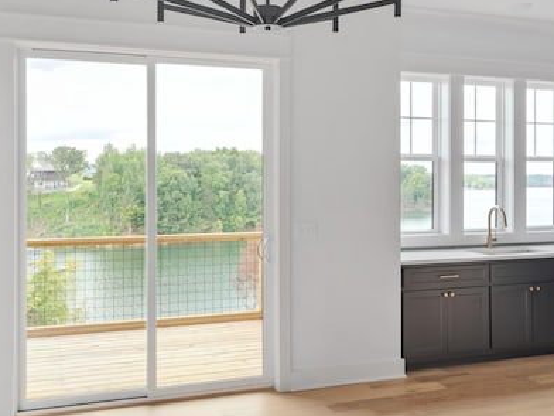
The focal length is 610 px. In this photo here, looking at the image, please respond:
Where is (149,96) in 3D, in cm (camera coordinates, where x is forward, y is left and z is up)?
(399, 84, 73)

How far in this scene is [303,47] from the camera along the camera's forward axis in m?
4.19

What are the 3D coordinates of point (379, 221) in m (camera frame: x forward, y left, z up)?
(4.44, -0.75, -0.10)

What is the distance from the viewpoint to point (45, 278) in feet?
12.7

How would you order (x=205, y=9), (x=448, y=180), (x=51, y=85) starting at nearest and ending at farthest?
(x=205, y=9) < (x=51, y=85) < (x=448, y=180)

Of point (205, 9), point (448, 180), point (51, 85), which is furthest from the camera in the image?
point (448, 180)

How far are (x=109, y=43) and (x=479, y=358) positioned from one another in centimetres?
368

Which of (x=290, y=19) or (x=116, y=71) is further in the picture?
(x=116, y=71)

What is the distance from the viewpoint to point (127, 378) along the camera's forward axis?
4.06 meters

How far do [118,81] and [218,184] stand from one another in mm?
948

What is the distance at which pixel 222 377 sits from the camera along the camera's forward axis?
4232mm

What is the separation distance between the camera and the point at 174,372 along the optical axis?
13.6 ft

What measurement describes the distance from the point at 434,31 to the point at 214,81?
93.7 inches

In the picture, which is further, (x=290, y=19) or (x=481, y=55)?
(x=481, y=55)

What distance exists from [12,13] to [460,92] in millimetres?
3871

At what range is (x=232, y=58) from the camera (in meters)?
4.08

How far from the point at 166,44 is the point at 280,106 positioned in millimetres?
864

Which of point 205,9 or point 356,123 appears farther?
point 356,123

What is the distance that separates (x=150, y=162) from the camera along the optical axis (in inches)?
158

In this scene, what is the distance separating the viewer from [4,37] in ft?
11.7

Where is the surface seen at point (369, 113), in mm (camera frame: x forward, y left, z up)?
(4376, -669, 680)

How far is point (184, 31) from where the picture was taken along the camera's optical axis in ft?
12.8

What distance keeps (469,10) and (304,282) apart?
9.77ft
